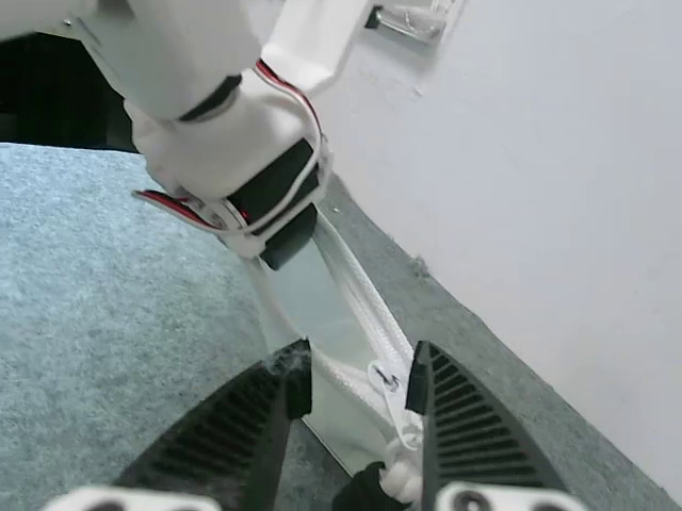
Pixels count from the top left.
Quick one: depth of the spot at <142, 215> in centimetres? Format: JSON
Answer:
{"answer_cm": 52}
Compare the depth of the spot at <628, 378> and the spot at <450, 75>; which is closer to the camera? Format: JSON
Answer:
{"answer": "spot at <628, 378>"}
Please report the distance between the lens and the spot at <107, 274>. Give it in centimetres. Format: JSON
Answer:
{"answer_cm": 43}
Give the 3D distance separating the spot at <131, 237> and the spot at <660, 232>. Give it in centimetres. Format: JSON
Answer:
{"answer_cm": 51}
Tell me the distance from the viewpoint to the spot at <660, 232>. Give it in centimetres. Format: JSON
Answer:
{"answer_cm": 45}
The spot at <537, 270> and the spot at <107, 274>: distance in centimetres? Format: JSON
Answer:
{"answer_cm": 44}
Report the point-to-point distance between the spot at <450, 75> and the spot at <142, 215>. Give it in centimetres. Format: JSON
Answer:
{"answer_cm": 42}
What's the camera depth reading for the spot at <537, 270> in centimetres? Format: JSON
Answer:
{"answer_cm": 55}
